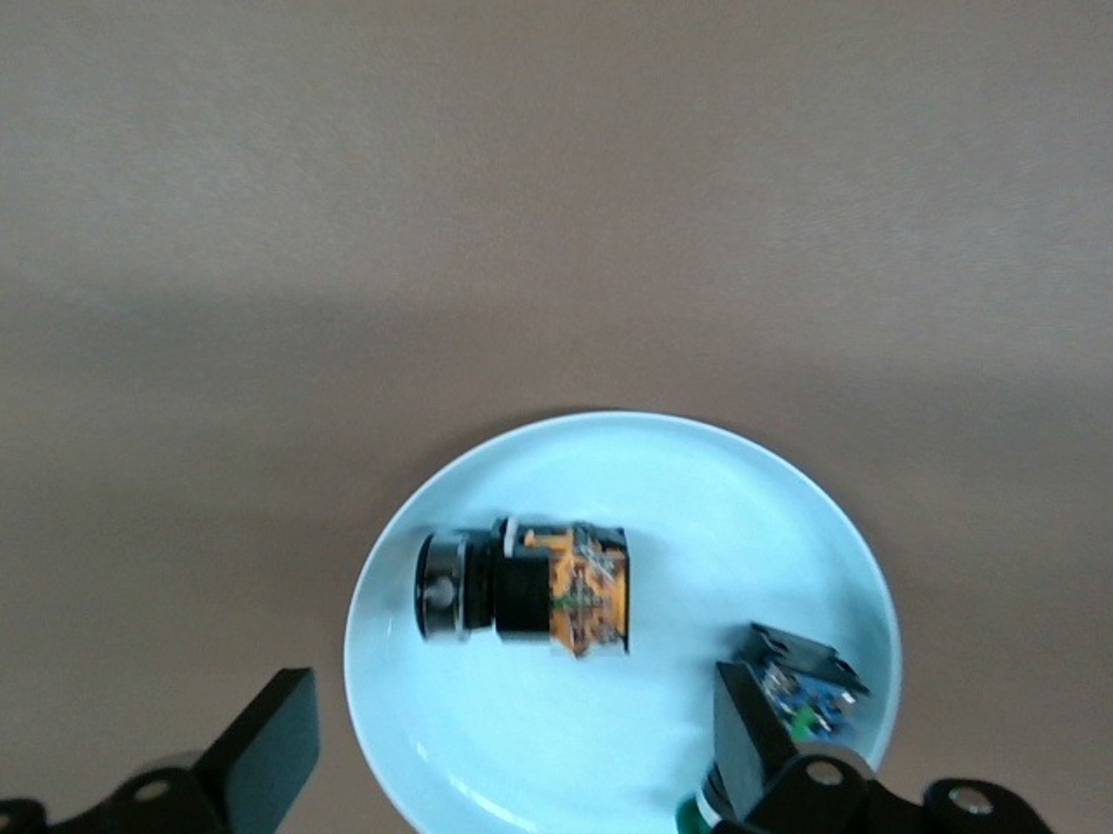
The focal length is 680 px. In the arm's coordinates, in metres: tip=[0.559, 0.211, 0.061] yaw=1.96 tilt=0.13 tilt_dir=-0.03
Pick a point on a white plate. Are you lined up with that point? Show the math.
White plate: pixel (489, 737)
Where the gripper would land: (535, 600)
Offset right in the image ≈ -0.022 m
Offset up in the image ≈ -0.069 m
Image right, in the arm's axes = (cos(yaw), sin(yaw)) = (cos(1.96), sin(1.96)) = (-0.379, 0.925)
Image up, in the arm's axes = (-sin(yaw), cos(yaw)) = (-0.925, -0.379)
Move = offset right × image right + offset up × image up = -0.022 × (-0.379, 0.925) + (-0.069) × (-0.925, -0.379) = (0.072, 0.006) m
Target = tip + move = (0.559, 0.211) + (0.072, 0.006) = (0.631, 0.217) m
Distance to move = √(0.072² + 0.006²) = 0.072 m
Lined up (within 0.02 m)? 0.072 ≥ 0.02, so no
